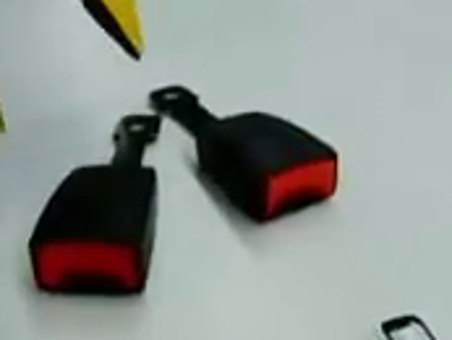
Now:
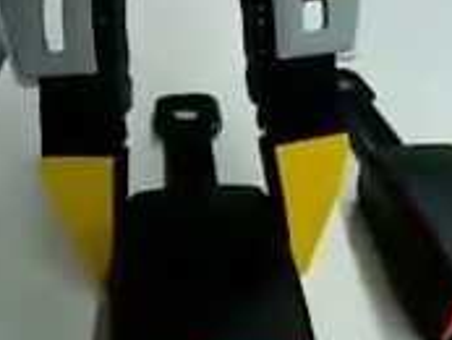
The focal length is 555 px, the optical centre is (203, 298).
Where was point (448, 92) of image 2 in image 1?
[250, 83]
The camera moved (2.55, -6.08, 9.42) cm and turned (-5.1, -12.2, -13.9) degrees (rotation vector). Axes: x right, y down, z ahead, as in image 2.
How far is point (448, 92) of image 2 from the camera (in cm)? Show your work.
In image 1: (250, 83)
Lens distortion: too large to triangulate
Estimated depth ≈ 26.0 cm
